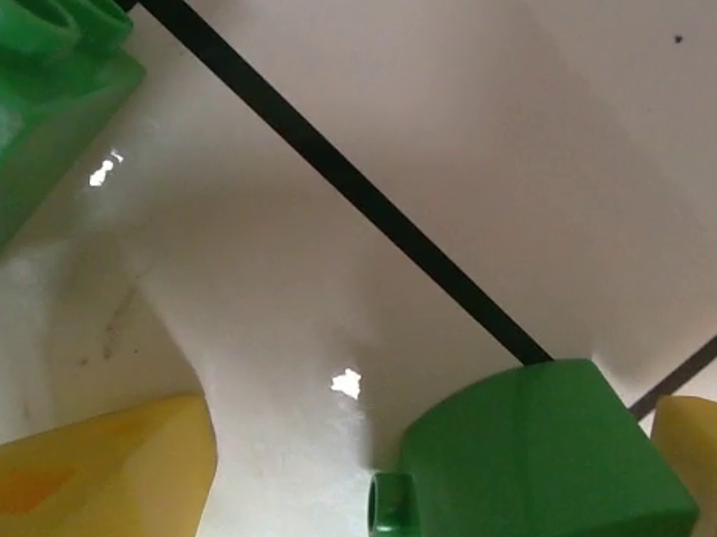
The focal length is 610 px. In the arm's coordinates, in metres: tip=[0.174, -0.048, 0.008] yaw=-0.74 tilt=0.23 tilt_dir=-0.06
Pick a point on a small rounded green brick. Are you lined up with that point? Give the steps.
Small rounded green brick: pixel (541, 469)
Going straight down, the gripper lands at: (430, 424)
Offset right in the picture ≈ 0.011 m
Offset up in the picture ≈ 0.004 m
Picture right, in the arm's axes = (cos(yaw), sin(yaw)) = (cos(-0.74), sin(-0.74)) = (0.738, -0.674)
Picture up, in the arm's axes = (-sin(yaw), cos(yaw)) = (0.674, 0.738)
Move = offset right × picture right + offset up × picture up = 0.011 × (0.738, -0.674) + 0.004 × (0.674, 0.738) = (0.011, -0.004) m
New position = tip + move = (0.174, -0.048) + (0.011, -0.004) = (0.185, -0.052) m
Distance to move = √(0.011² + (-0.004)²) = 0.012 m
Lined up (within 0.02 m)? 0.012 < 0.02, so yes
